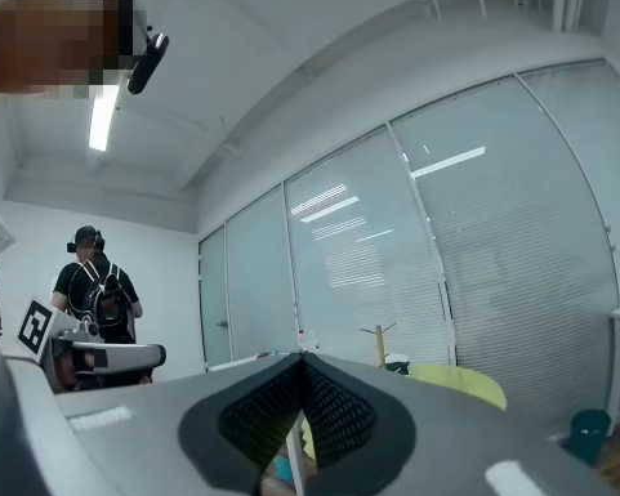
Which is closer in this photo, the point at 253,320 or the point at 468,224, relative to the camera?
the point at 468,224

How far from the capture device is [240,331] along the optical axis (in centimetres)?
201.6

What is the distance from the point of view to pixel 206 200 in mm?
3027

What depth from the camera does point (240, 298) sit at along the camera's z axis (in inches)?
81.75

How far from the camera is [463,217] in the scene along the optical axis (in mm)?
938

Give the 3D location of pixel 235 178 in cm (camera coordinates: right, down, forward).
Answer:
(-101.8, -96.0, 249.9)

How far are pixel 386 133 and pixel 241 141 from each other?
7.043ft

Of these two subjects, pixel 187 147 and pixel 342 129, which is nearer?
pixel 342 129

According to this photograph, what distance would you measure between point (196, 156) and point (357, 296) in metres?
2.918

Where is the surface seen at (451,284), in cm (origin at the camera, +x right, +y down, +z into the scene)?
(79.5, 19.5, 93.7)

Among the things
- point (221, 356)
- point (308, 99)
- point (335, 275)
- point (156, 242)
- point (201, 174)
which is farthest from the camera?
point (201, 174)

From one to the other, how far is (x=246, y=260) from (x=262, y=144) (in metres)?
1.429

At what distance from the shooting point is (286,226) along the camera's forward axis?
176.6 cm

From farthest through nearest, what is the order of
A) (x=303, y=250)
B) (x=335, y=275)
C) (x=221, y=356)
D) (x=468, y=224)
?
(x=221, y=356) → (x=303, y=250) → (x=335, y=275) → (x=468, y=224)

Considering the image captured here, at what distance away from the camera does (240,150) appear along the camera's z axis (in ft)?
8.414

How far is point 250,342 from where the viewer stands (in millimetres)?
1877

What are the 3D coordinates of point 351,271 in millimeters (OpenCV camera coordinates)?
(290, 162, 1338)

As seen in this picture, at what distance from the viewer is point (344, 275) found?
1.363 meters

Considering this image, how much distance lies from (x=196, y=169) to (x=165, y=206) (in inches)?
32.86

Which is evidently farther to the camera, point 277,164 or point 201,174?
point 201,174

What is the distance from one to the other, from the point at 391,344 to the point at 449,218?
84.5cm

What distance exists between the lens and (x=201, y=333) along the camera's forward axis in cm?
264.8

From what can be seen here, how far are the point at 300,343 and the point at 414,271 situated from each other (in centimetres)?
88.2
